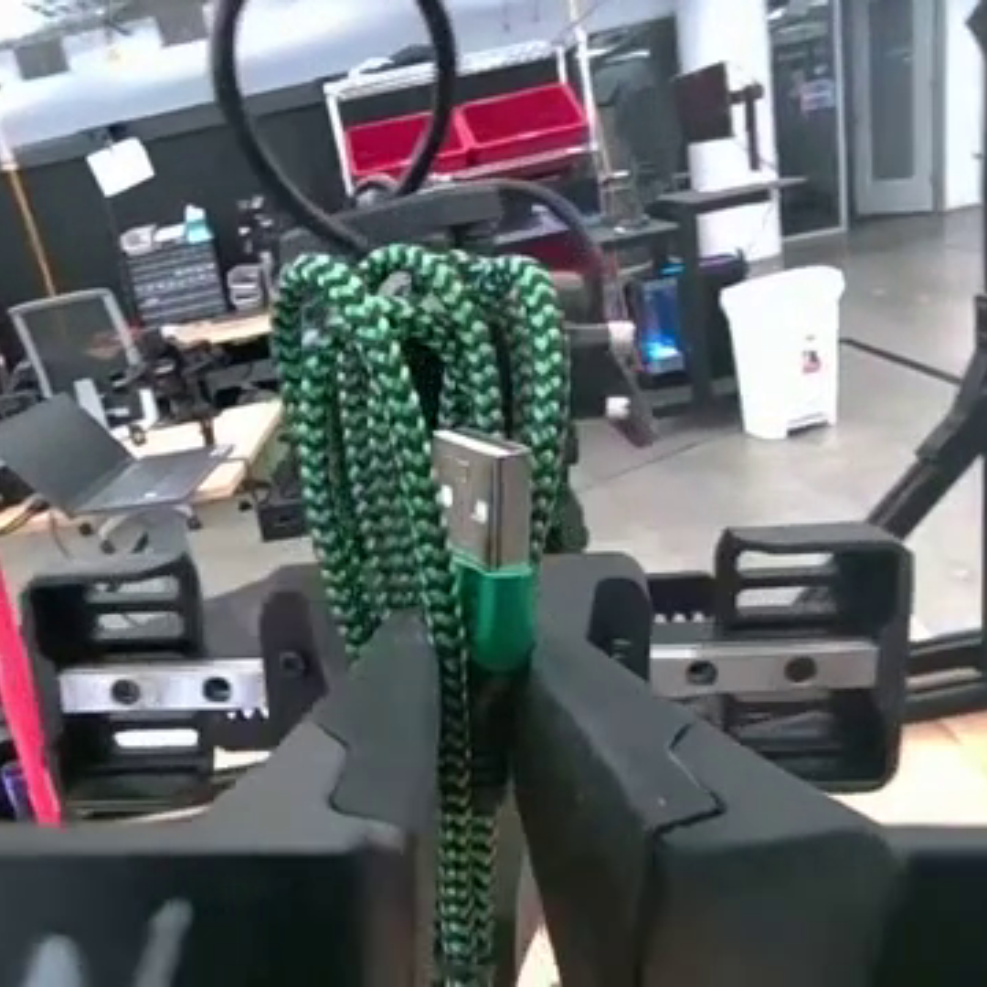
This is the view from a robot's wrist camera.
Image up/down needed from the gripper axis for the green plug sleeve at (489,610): up
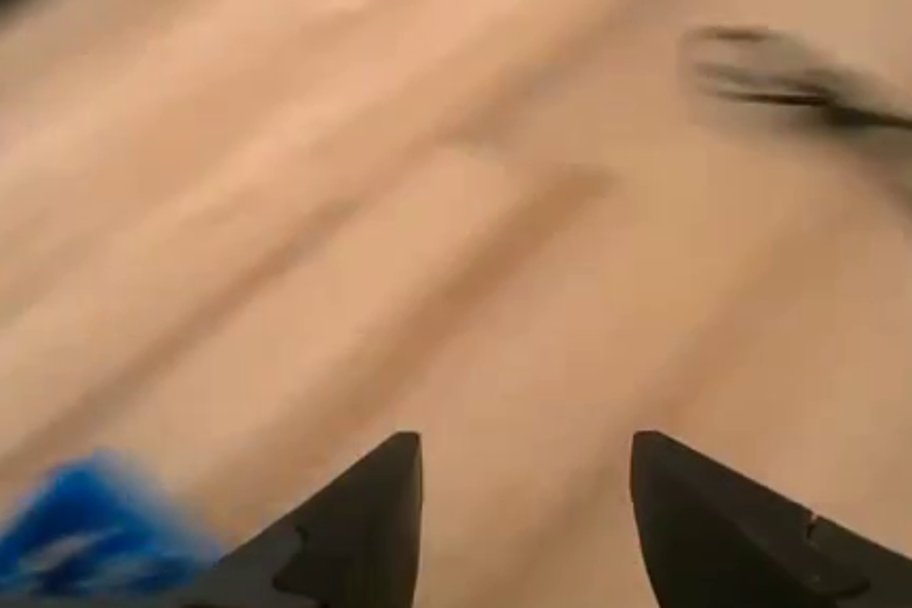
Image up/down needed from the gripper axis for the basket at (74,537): down
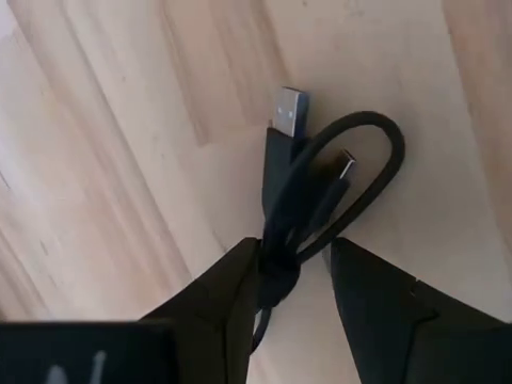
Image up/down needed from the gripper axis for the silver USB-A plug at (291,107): up
